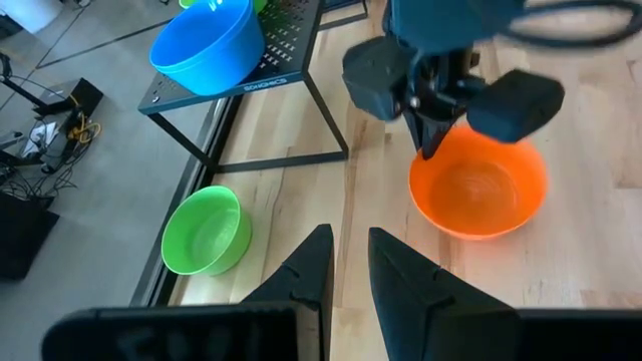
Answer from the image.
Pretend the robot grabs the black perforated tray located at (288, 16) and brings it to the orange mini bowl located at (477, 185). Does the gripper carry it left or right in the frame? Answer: Right.
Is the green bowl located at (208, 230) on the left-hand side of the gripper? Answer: Yep.
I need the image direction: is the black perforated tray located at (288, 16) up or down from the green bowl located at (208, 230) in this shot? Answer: Up.
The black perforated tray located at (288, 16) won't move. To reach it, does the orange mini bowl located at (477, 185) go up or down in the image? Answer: Up.
